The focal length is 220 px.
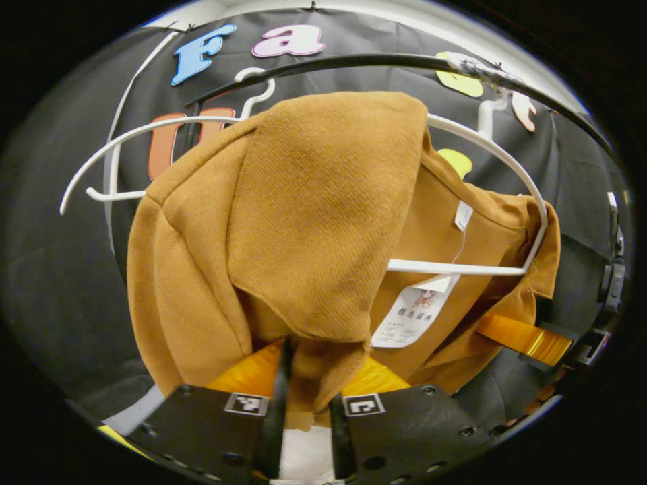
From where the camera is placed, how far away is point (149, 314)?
0.08 m

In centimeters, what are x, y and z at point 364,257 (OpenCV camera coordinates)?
(1.3, 0.5, 6.5)

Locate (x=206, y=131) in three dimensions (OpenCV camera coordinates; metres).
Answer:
(-0.311, -0.346, 0.448)

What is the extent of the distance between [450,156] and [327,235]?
541 mm

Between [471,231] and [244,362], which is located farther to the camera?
[471,231]

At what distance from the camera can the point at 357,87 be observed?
41.3 cm

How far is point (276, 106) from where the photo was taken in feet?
0.21

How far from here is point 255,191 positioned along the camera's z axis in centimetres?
7.2

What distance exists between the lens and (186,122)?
139 mm

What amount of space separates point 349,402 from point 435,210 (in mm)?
109

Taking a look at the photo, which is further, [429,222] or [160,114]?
[160,114]

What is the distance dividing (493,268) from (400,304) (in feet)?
0.28

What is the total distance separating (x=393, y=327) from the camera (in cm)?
13.2

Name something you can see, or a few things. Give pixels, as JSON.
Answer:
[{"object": "white hanger", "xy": [488, 269]}, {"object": "dark rail", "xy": [354, 62]}]

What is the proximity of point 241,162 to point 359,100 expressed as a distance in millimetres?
52

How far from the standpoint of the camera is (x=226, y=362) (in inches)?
3.61

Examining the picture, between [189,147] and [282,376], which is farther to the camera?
[189,147]

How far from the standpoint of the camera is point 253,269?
0.252 feet
